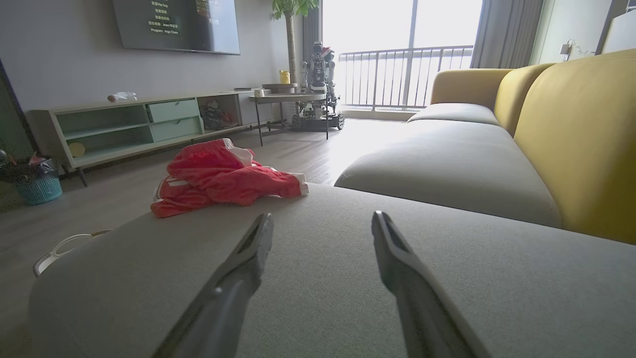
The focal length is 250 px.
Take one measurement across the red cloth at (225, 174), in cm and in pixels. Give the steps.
Actual size ≈ 12.6 cm
Edges: (220, 139), (229, 202)
Size in pixels = √((229 − 220)² + (202 − 139)²) = 64 px
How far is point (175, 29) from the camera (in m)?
2.193
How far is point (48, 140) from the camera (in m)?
1.639
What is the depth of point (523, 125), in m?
1.059
